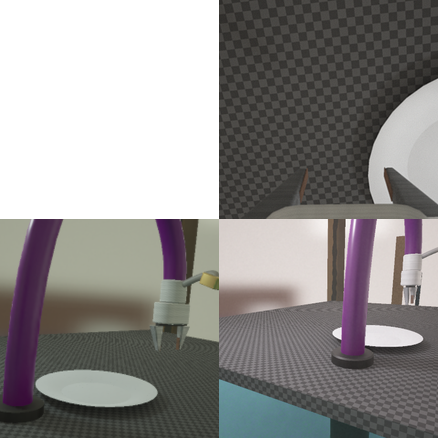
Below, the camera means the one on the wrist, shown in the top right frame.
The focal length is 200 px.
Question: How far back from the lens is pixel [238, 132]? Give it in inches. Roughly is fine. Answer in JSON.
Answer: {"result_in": 10}

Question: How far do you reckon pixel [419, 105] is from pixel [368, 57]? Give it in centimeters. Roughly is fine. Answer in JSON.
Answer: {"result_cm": 8}

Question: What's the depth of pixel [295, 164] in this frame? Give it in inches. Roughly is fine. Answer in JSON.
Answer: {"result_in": 11}

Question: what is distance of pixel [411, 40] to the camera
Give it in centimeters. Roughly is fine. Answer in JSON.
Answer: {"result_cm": 22}

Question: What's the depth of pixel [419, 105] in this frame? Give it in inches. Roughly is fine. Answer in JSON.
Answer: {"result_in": 9}

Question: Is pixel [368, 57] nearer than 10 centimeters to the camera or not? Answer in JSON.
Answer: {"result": false}

